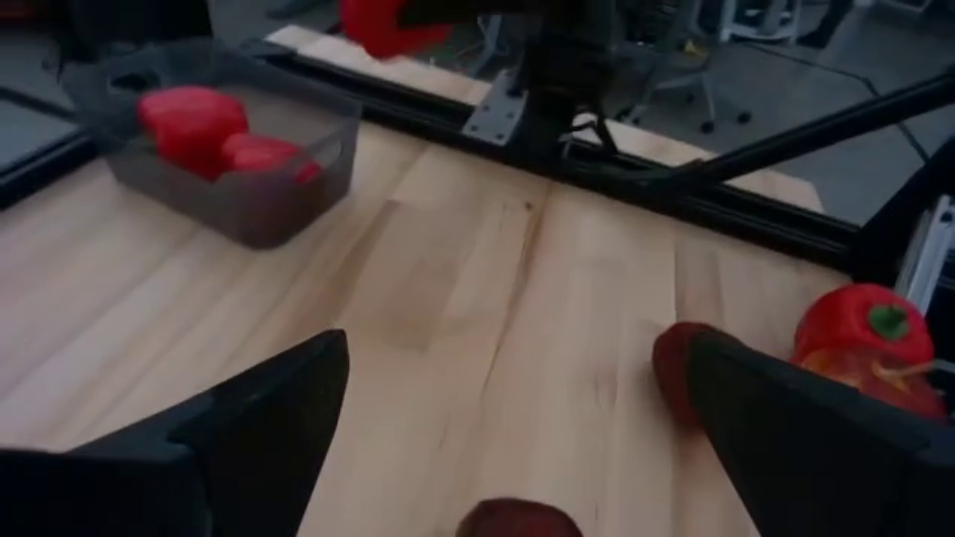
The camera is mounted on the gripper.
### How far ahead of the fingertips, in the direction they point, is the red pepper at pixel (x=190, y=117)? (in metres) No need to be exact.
0.29 m

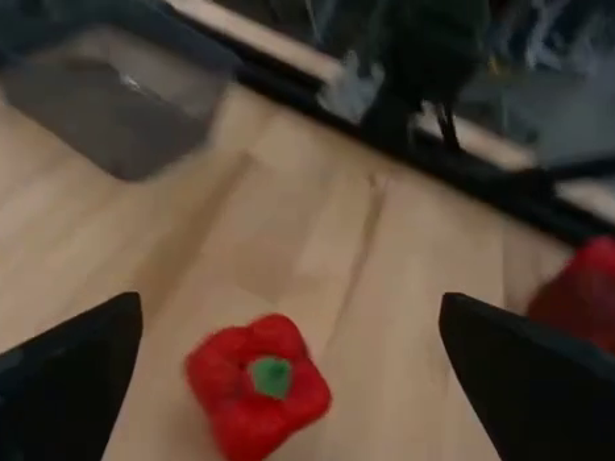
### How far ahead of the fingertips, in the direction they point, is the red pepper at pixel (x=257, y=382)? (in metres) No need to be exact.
0.07 m

